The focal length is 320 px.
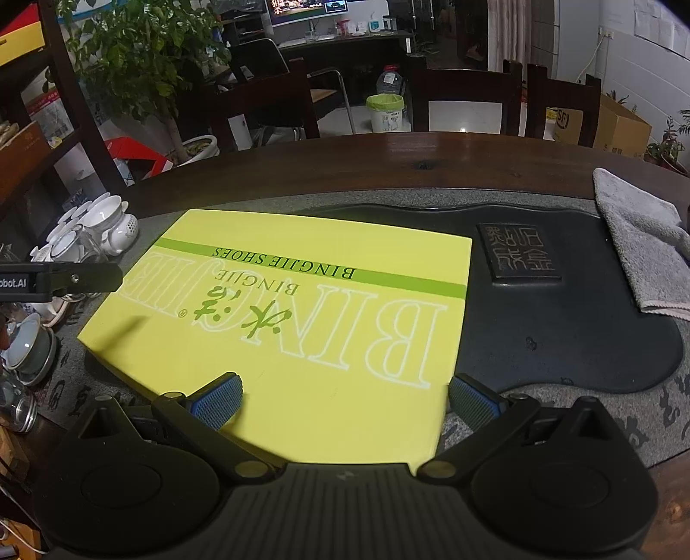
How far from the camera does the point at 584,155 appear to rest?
1.524 ft

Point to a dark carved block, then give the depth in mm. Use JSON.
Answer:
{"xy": [520, 254], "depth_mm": 328}

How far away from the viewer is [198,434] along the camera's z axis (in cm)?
6.8

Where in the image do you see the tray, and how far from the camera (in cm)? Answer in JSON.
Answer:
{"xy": [561, 336], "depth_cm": 25.9}

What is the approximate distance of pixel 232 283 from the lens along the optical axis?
0.736ft

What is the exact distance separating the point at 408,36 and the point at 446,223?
7.132 feet

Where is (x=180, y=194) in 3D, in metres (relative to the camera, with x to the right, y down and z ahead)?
(-0.307, -0.195, 0.526)

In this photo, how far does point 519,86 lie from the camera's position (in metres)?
0.762

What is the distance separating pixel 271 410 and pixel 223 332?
0.218 ft

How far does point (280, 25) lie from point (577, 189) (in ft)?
8.538

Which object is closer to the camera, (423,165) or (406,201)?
(406,201)

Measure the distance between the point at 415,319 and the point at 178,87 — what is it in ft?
5.244

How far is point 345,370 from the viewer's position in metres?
0.166

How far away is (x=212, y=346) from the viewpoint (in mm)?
187

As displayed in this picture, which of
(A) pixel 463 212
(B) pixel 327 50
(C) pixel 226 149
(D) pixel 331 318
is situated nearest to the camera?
(D) pixel 331 318

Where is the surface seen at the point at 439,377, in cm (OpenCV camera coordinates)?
(4.9, 4.0, 15.5)

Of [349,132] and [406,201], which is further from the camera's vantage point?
[349,132]

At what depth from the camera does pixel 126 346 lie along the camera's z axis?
195 mm

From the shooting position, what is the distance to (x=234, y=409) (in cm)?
13.2
